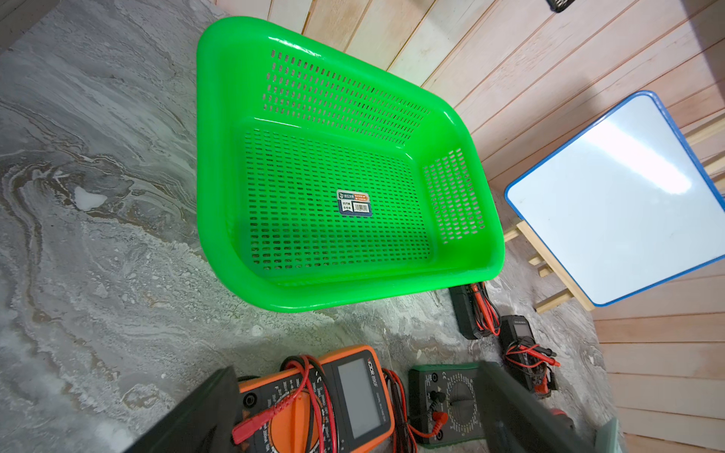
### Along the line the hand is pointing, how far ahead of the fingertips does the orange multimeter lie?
9.1 cm.

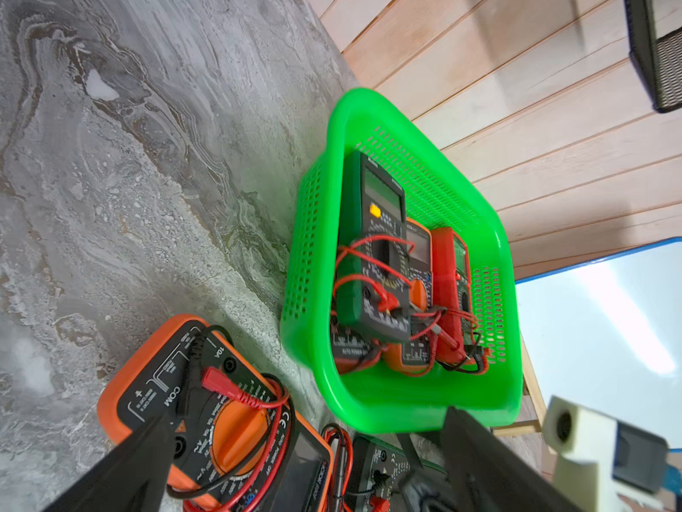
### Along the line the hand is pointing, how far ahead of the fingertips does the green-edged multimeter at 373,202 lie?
19.5 cm.

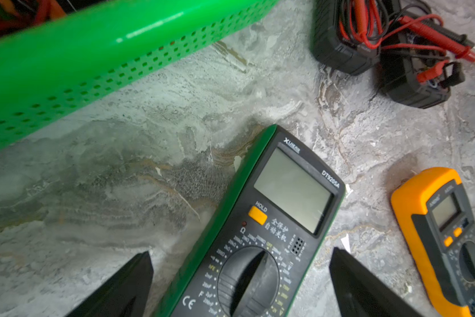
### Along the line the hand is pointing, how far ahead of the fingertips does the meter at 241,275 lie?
1.6 cm.

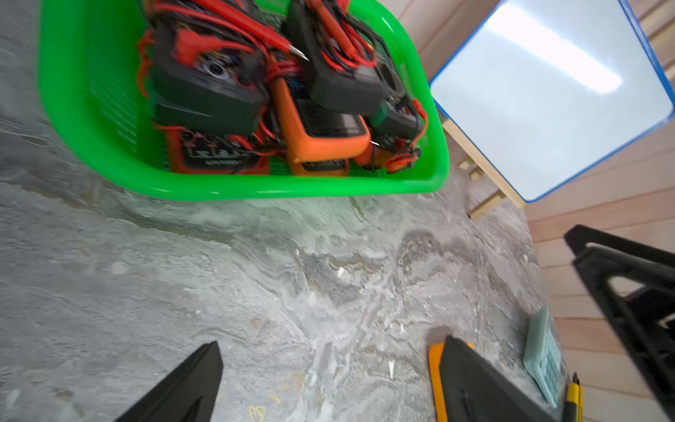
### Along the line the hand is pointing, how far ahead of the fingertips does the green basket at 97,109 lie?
9.5 cm.

